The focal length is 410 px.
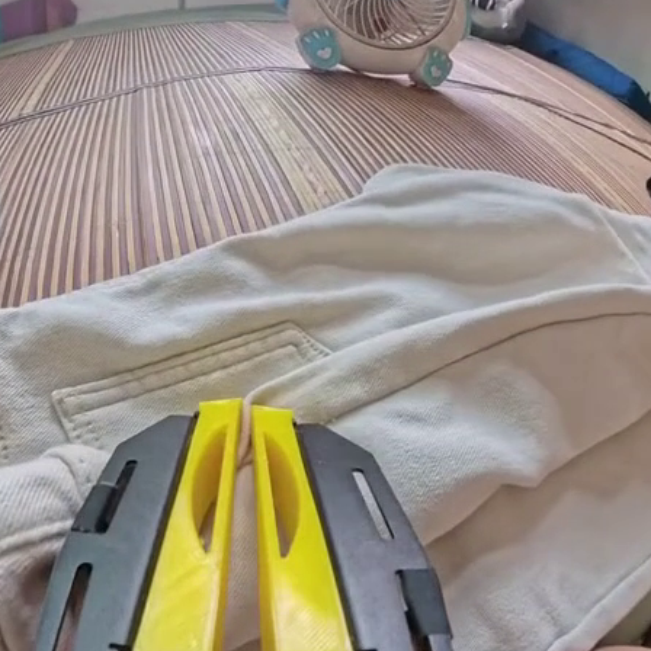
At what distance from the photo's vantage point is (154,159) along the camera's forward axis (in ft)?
1.253

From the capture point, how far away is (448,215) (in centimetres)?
29.4

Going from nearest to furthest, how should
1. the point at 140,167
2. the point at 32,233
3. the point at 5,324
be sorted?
the point at 5,324, the point at 32,233, the point at 140,167

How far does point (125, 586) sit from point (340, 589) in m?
0.041

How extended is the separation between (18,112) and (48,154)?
0.893 feet

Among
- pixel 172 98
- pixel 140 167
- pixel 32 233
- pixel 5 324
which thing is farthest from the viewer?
pixel 172 98

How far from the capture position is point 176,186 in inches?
13.53

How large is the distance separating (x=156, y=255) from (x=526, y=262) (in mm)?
271

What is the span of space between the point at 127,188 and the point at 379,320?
0.868ft

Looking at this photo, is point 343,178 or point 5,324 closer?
point 5,324

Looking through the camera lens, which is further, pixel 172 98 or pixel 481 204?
pixel 172 98

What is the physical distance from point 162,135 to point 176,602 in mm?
475

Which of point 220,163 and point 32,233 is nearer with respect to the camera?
point 32,233

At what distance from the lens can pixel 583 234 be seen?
33.0 centimetres

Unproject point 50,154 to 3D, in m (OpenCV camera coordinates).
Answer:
(-0.310, -0.225, 0.407)

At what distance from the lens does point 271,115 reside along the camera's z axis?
1.577ft

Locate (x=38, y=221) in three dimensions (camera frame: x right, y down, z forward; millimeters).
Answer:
(-250, -110, 313)

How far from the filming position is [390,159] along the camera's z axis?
443 mm

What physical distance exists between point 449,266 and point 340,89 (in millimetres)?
461

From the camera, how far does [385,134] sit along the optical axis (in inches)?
19.38

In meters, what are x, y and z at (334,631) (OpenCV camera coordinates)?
(0.004, 0.052, 0.058)

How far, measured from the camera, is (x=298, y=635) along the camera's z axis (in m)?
0.056

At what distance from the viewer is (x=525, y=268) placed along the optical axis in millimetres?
295
